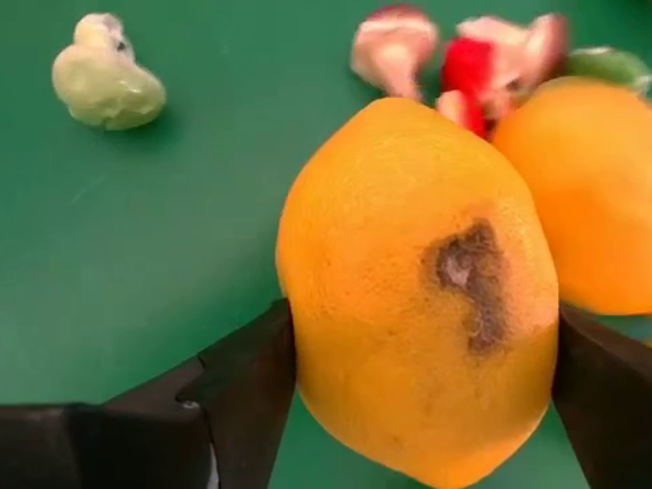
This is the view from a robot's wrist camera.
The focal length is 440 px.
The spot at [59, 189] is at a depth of 141 millimetres.
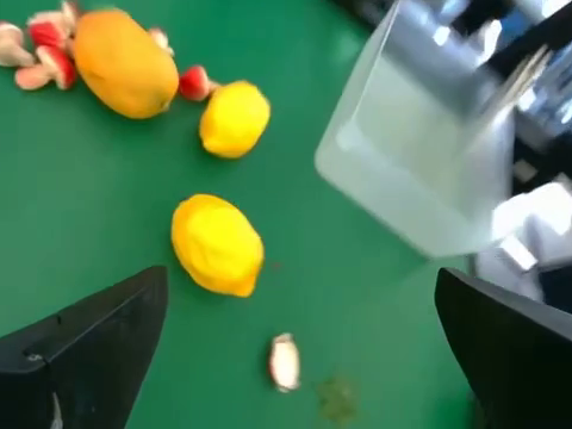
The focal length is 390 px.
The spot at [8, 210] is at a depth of 215 millimetres.
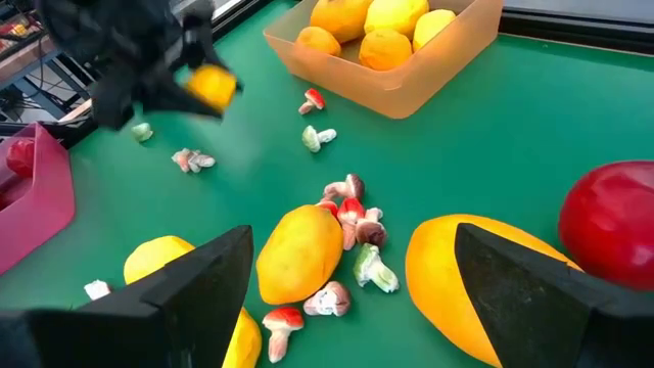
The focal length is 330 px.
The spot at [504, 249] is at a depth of 84 millimetres.
